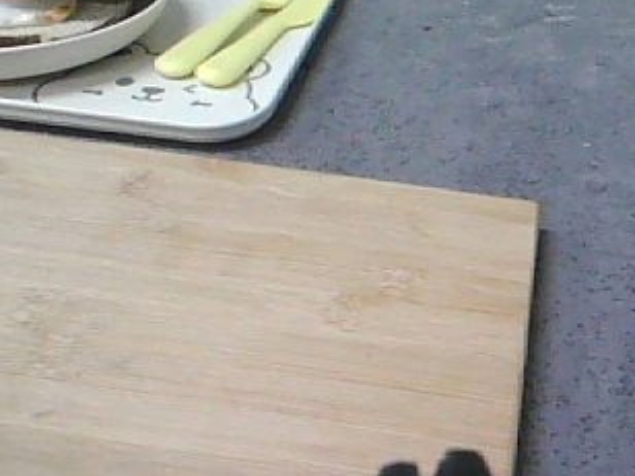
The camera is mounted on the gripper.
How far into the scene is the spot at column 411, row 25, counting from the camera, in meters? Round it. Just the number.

0.64

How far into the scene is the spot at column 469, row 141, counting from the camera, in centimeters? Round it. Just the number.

51

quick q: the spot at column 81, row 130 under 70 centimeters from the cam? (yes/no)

yes

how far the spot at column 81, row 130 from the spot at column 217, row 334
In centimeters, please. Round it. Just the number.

19

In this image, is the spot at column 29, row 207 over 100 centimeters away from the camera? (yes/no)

no

